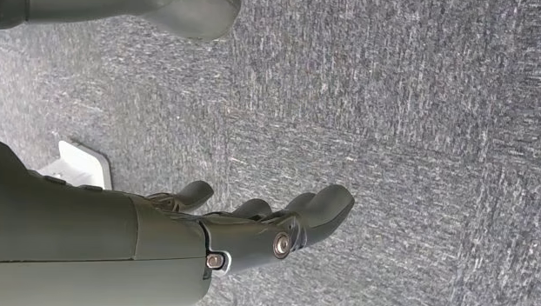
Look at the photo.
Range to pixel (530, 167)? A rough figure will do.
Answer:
approximately 53 cm
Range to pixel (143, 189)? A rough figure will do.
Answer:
approximately 112 cm
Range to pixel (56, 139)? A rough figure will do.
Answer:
approximately 139 cm
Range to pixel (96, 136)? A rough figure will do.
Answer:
approximately 119 cm
